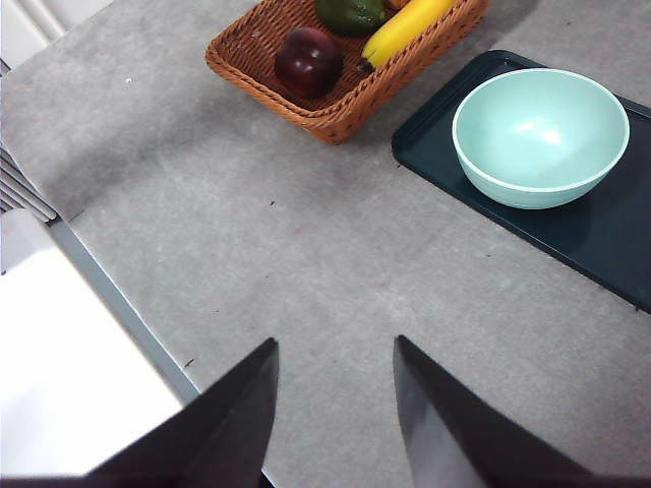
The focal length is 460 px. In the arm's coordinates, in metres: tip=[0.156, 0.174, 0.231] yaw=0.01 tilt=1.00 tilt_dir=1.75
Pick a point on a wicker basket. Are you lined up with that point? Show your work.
Wicker basket: at (336, 107)
Where the gripper would land if lowered vertically: (416, 472)
Offset right in the image ≈ -0.032 m
Offset up in the image ≈ 0.263 m
Image right, in the arm's axes = (cos(yaw), sin(yaw)) = (cos(0.01), sin(0.01)) = (1.000, 0.010)
Image up, in the arm's axes = (-sin(yaw), cos(yaw)) = (-0.010, 1.000)
Move = offset right × image right + offset up × image up = -0.032 × (1.000, 0.010) + 0.263 × (-0.010, 1.000) = (-0.035, 0.263) m
Goal = tip + move = (0.156, 0.174) + (-0.035, 0.263) = (0.121, 0.437) m
Distance to move = √((-0.035)² + 0.263²) = 0.265 m
Lined up (within 0.02 m)? 0.265 ≥ 0.02, so no
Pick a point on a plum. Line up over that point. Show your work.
Plum: at (307, 61)
Where the gripper would land if lowered vertically: (416, 472)
Offset right in the image ≈ -0.061 m
Offset up in the image ≈ 0.341 m
Image right, in the arm's axes = (cos(yaw), sin(yaw)) = (cos(0.01), sin(0.01)) = (1.000, 0.010)
Image up, in the arm's axes = (-sin(yaw), cos(yaw)) = (-0.010, 1.000)
Move = offset right × image right + offset up × image up = -0.061 × (1.000, 0.010) + 0.341 × (-0.010, 1.000) = (-0.064, 0.340) m
Goal = tip + move = (0.156, 0.174) + (-0.064, 0.340) = (0.092, 0.514) m
Distance to move = √((-0.064)² + 0.340²) = 0.346 m
Already lined up (within 0.02 m)? 0.346 ≥ 0.02, so no
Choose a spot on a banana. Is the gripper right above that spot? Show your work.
Banana: at (412, 24)
Where the gripper would land if lowered vertically: (416, 472)
Offset right in the image ≈ 0.040 m
Offset up in the image ≈ 0.366 m
Image right, in the arm's axes = (cos(yaw), sin(yaw)) = (cos(0.01), sin(0.01)) = (1.000, 0.010)
Image up, in the arm's axes = (-sin(yaw), cos(yaw)) = (-0.010, 1.000)
Move = offset right × image right + offset up × image up = 0.040 × (1.000, 0.010) + 0.366 × (-0.010, 1.000) = (0.036, 0.366) m
Goal = tip + move = (0.156, 0.174) + (0.036, 0.366) = (0.192, 0.540) m
Distance to move = √(0.036² + 0.366²) = 0.368 m
Lined up (within 0.02 m)? 0.368 ≥ 0.02, so no
